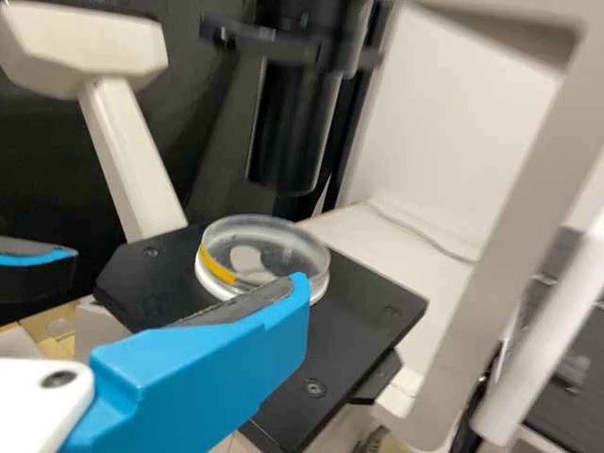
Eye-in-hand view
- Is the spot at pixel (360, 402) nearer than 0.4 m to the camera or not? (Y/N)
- Y
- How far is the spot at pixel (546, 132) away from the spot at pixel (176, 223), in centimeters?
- 28.1 cm
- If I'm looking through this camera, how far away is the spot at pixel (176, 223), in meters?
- 0.364 m
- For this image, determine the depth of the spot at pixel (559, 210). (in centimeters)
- 17.9 cm
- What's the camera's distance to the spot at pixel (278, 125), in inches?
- 9.2 in
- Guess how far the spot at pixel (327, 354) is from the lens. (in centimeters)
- 24.8 cm
